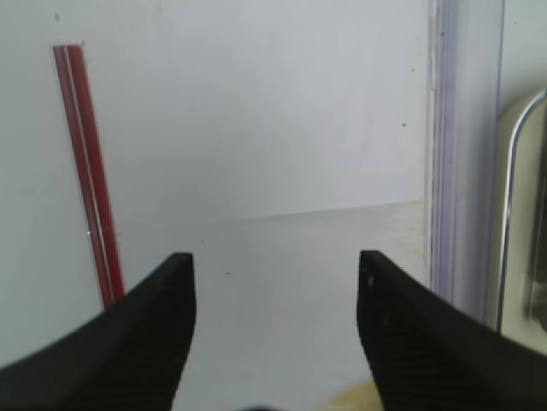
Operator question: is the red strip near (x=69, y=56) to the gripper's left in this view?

Yes.

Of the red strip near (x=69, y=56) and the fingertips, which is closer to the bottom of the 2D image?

The fingertips.

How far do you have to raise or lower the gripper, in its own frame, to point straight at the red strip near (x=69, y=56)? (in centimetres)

Up: 5.6 centimetres.

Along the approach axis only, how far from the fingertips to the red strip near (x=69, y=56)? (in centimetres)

8.1 centimetres.

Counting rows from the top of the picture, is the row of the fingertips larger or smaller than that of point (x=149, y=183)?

Larger.

